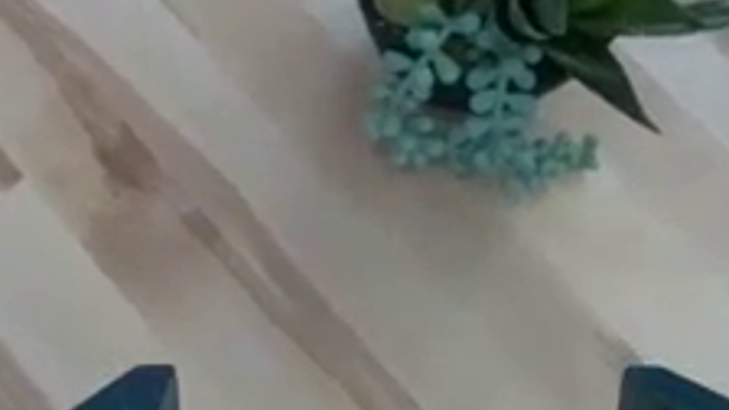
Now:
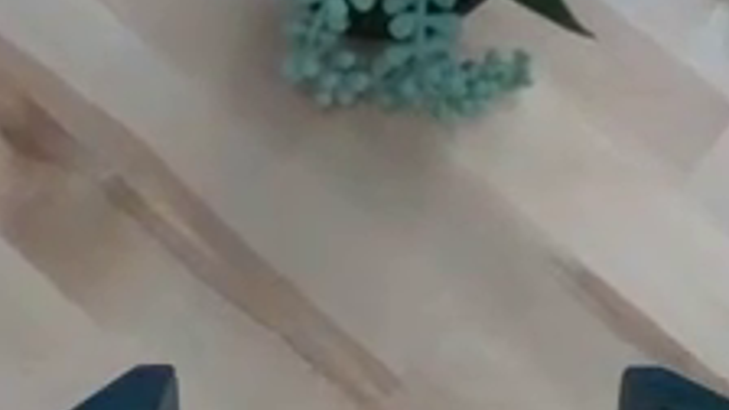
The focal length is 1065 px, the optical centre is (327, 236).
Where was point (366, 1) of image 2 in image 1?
[450, 74]
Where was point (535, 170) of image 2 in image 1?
[591, 249]
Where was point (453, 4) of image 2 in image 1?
[532, 86]
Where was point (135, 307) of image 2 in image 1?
[201, 331]
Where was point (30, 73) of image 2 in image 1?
[131, 103]
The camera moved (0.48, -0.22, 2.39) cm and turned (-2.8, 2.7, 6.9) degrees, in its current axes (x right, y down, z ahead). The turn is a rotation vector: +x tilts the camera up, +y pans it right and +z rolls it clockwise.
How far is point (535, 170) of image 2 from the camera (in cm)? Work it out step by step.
Match in image 1: (591, 249)
Lens distortion: small
With the camera's turn undone = (591, 249) rotated by (2.8, -2.7, -6.9) degrees = (535, 169)
Parallax in y = 169 - 170 = -1 px, too small to triangulate
Depth ~ 38.8 cm
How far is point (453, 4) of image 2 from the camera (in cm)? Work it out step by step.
Match in image 1: (532, 86)
Lens distortion: small
With the camera's turn undone = (532, 86) rotated by (2.8, -2.7, -6.9) degrees = (459, 13)
Parallax in y = 13 - 4 = 9 px, too small to triangulate
Depth ~ 34.0 cm
